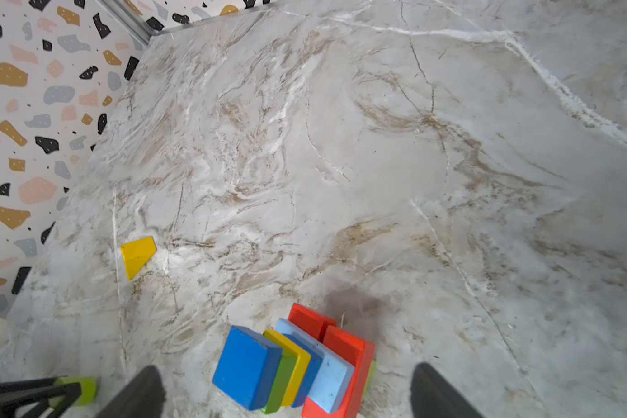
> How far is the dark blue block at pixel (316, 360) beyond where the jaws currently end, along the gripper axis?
Looks like 7.0 cm.
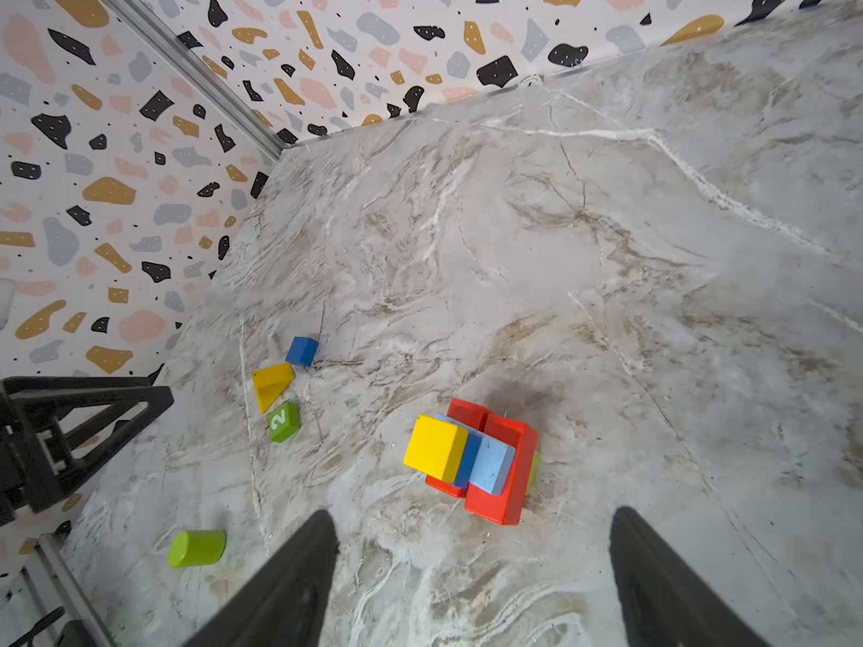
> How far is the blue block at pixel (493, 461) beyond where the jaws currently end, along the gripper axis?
Looks like 10.3 cm.
